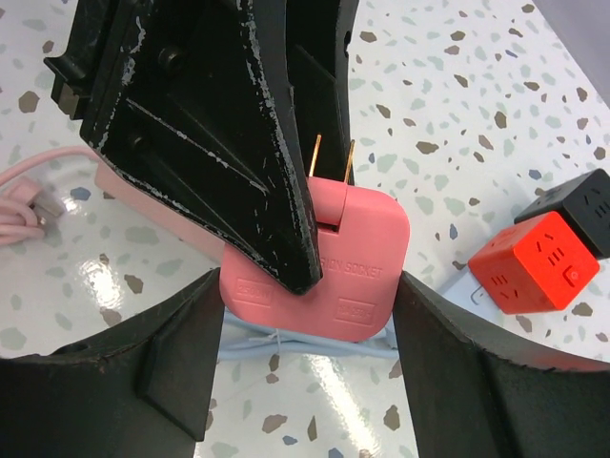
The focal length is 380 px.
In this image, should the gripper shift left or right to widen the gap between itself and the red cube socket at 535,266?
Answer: left
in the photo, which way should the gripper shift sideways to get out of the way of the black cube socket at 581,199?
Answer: left
